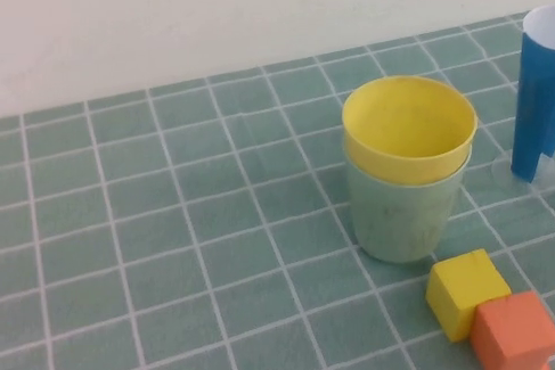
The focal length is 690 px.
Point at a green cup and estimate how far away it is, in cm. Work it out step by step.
Position in the image: (399, 221)
Endpoints: (351, 208), (452, 206)
Size in pixels = √((452 - 351)² + (208 - 206)²) = 101 px
True size ≈ 6.6 cm
Distance = focal length · true size / size in pixels = 690 · 6.6 / 101 = 45.1 cm
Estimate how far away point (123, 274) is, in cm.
46.6
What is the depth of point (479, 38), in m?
0.686
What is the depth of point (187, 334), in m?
0.434
